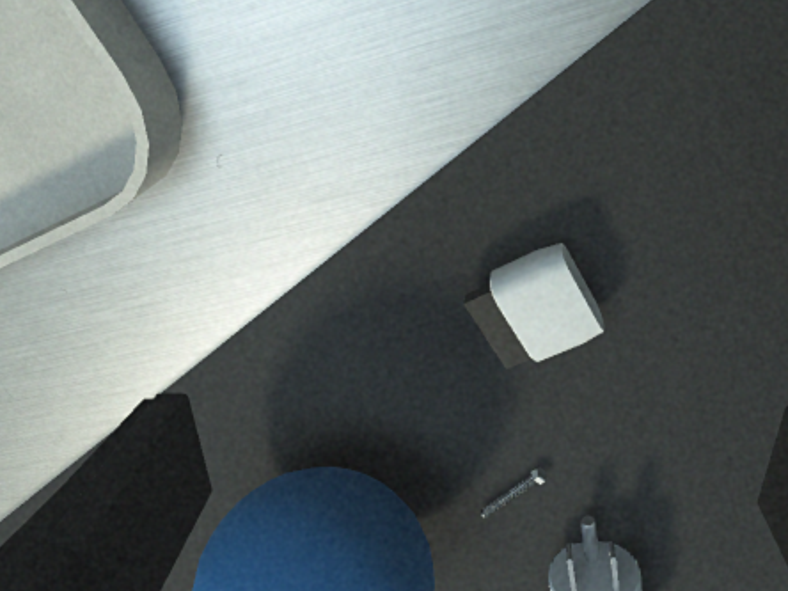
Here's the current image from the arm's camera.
Lining up the fingers on the bolt means moving them 0.4 inches to the right and 2.9 inches down.
To point right at the plug at [535, 307], I need to shift 0.5 inches to the right and 0.0 inches up.
The spot at pixel [309, 435] lies ahead of the gripper tips, along the gripper axis, by 2.7 inches.
Projected onto the approach axis, the distance from the fingertips to the bolt comes to 2.5 inches.
Relative to the jaws, the side-to-side position of the spot at pixel [309, 435] is 2.1 inches to the left.
Aligning the TCP with the spot at pixel [169, 377] requires a shift to the left.
